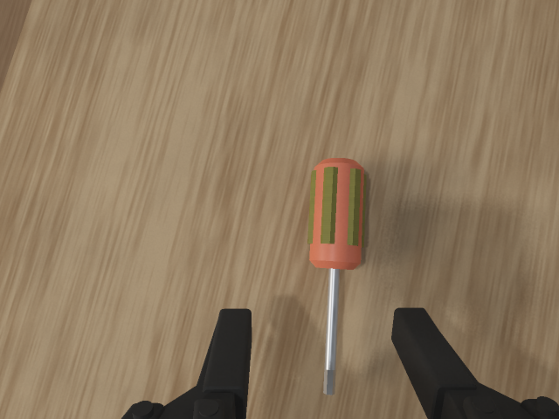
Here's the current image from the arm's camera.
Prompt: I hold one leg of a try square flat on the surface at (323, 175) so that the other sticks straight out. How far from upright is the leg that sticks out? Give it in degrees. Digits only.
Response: 52

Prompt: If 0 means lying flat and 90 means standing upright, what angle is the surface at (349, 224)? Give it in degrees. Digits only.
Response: 4

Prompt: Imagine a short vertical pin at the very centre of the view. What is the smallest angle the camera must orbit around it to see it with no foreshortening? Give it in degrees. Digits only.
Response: 81

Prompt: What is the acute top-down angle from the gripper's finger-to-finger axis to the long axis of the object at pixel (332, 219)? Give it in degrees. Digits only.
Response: 86

